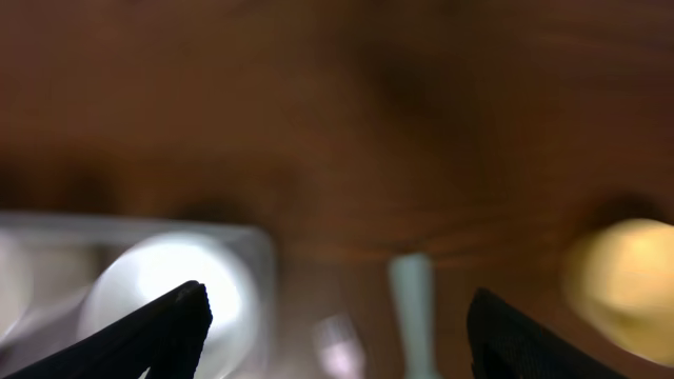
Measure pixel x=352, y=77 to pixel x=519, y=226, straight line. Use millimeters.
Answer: 227 millimeters.
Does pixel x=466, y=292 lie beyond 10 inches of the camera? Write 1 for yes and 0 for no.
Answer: 1
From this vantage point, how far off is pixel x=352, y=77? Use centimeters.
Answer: 34.6 centimeters.
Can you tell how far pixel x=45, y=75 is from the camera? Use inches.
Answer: 12.8 inches.
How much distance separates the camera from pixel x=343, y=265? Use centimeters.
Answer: 33.0 centimeters.
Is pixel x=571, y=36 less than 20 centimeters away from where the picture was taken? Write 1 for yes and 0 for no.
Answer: 0
